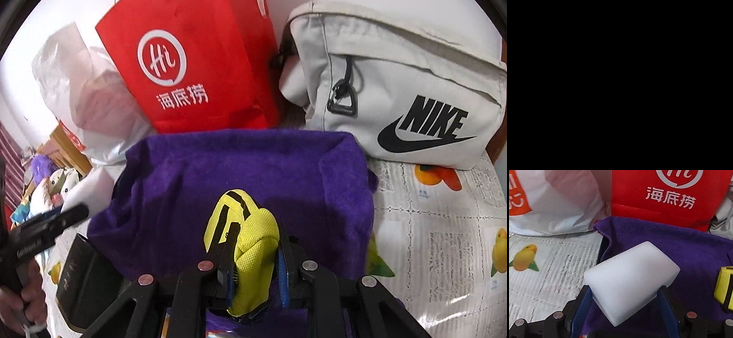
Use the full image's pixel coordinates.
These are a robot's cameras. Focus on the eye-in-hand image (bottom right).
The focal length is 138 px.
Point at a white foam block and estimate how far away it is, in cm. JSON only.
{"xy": [631, 274], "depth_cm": 11.8}
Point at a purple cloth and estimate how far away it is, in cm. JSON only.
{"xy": [693, 250], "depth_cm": 27.5}
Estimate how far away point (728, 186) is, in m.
0.187
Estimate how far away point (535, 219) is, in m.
0.194
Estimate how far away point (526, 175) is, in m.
0.126
